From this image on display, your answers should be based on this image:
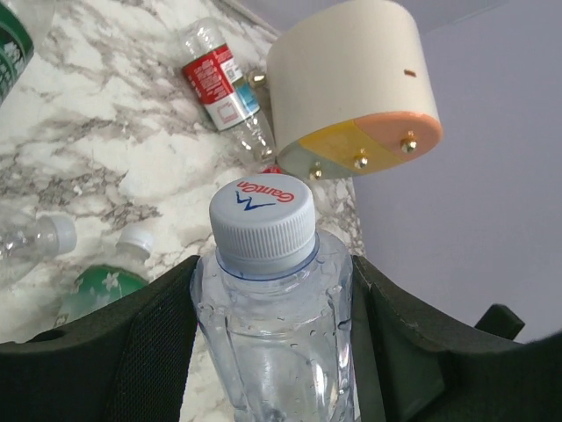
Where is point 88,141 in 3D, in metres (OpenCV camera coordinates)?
(-0.183, -0.065, 0.366)

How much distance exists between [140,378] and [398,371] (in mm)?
56

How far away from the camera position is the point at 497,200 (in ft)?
2.484

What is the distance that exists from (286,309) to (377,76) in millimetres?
419

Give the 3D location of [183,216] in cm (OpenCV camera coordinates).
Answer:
(-11.3, 0.7, 44.4)

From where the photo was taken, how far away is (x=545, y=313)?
2.320ft

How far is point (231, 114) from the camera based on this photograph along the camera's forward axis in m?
0.481

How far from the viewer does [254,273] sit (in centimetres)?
11.4

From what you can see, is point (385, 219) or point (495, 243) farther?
point (385, 219)

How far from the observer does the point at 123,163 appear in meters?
0.392

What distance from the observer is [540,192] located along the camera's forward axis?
2.350 ft

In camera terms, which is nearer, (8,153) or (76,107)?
(8,153)

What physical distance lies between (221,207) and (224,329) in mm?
37

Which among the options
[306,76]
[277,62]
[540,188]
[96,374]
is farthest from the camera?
[540,188]

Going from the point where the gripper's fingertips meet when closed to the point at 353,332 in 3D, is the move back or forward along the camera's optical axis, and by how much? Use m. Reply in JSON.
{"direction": "back", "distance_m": 0.026}

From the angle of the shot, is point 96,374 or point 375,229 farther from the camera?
point 375,229

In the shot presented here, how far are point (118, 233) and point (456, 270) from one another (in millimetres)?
689

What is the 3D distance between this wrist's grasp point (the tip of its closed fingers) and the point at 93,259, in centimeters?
26.0

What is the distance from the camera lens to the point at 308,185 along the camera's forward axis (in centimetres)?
70.9

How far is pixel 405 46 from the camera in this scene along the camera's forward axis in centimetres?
49.0

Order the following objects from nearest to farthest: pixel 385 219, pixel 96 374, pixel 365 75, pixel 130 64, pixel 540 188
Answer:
pixel 96 374
pixel 130 64
pixel 365 75
pixel 540 188
pixel 385 219

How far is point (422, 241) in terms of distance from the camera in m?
0.837

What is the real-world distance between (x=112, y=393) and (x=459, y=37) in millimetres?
935

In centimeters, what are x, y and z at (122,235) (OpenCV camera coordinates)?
(-13.9, 2.1, 33.8)

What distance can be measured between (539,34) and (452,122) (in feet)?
0.721

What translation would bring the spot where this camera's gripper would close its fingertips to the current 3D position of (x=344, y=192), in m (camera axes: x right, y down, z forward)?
(0.143, -0.060, 0.687)

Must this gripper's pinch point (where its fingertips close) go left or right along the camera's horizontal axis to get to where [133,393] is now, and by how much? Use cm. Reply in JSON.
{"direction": "left", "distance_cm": 2.9}
